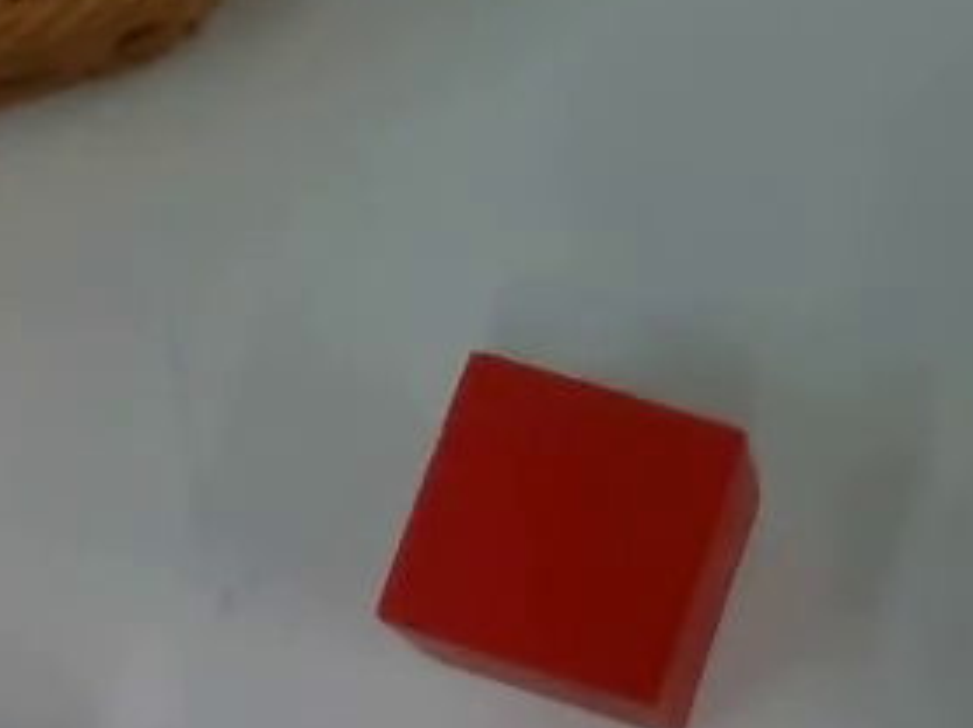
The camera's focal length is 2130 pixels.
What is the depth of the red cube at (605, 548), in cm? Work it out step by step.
True span ~ 5.6 cm
Edge pixels: (423, 488), (728, 590)
Apparent span = sqrt((728 - 423)**2 + (590 - 488)**2) = 322 px
Depth = focal length * true span / apparent span = 2130 * 5.6 / 322 = 37.0 cm
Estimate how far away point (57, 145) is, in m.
0.427
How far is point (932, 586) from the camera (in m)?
0.389
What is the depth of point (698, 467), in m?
0.348
